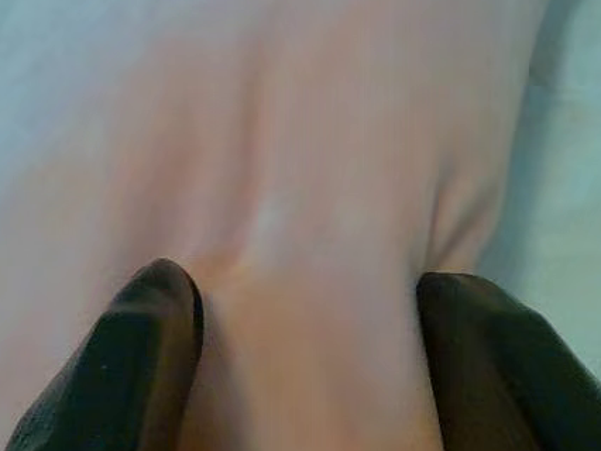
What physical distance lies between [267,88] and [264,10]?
28mm

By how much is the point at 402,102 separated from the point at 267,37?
38 mm

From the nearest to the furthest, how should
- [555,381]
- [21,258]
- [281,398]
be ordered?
[555,381], [281,398], [21,258]

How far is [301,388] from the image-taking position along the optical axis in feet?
0.31

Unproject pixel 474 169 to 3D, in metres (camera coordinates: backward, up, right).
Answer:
(-0.126, 0.012, 0.037)

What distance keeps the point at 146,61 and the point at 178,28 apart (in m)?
0.01

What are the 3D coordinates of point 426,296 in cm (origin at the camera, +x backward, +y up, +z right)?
(-9.7, -1.2, 2.1)

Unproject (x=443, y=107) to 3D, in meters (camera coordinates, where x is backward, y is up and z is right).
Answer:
(-0.127, 0.026, 0.031)

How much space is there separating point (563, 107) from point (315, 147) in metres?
0.18

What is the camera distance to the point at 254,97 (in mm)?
129

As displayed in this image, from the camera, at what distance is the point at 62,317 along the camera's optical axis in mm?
109

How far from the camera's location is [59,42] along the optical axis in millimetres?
172

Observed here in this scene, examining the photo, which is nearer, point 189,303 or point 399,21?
point 189,303

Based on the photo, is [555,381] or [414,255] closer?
[555,381]

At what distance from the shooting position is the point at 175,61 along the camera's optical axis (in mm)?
140

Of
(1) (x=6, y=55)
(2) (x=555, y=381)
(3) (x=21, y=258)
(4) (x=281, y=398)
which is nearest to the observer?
(2) (x=555, y=381)

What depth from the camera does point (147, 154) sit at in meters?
0.13

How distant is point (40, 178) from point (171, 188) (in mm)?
37

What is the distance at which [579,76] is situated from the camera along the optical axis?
266mm

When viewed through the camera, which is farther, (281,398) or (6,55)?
(6,55)

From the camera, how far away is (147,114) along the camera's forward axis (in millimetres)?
132

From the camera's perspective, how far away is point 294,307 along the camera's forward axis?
0.332ft

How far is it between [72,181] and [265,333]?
0.200ft
